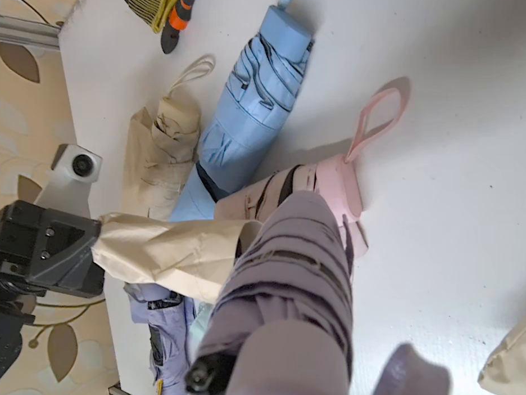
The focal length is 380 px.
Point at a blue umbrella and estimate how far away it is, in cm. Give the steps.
Location: (256, 103)
Opposite edges: (236, 62), (298, 91)
Size in pixels = √((298 − 236)² + (91 − 62)²) = 68 px
Physical size ≈ 6.6 cm
Distance from the camera = focal length × physical size / size in pixels = 380 × 6.6 / 68 = 36.9 cm
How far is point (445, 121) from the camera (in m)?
0.262
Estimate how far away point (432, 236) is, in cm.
28.1
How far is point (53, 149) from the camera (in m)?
0.818
